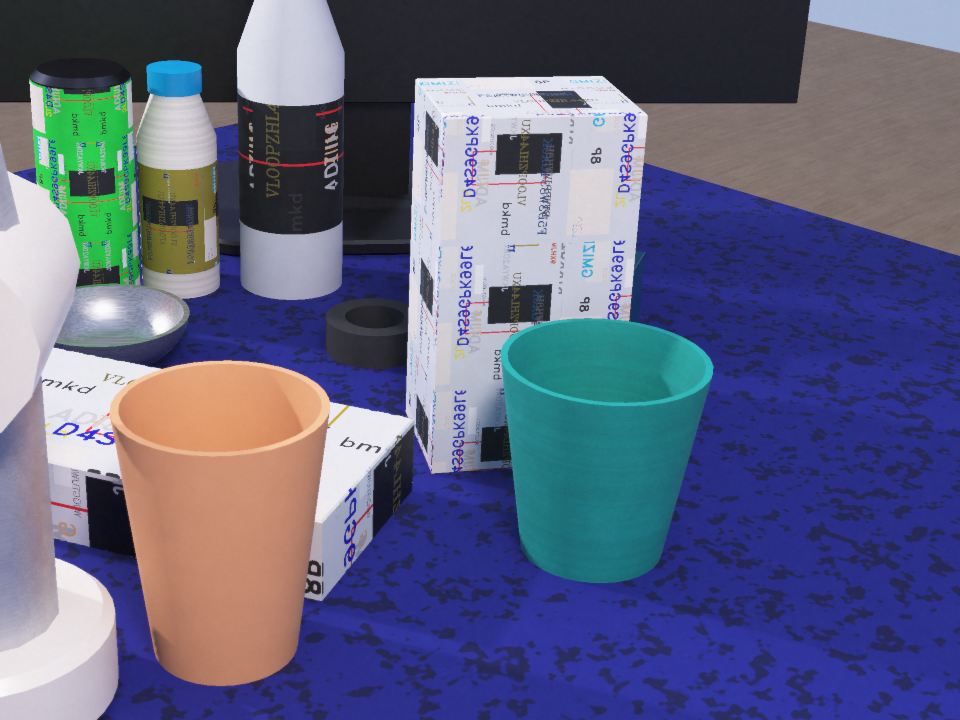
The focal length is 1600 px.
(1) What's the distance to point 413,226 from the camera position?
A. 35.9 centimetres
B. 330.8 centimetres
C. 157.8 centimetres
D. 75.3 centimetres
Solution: D
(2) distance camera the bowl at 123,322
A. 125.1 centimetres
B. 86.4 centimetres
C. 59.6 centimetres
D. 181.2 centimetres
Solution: B
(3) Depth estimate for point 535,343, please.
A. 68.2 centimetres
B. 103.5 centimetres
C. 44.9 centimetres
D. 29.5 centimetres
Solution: A
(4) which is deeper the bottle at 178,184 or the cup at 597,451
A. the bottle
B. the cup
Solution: A
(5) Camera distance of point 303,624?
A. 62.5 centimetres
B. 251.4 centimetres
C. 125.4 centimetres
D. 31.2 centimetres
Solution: A
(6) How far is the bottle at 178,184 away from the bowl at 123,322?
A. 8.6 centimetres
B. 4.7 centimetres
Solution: A
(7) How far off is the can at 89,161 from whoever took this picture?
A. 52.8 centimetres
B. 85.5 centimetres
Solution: B
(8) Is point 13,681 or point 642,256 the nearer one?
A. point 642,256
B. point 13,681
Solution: B
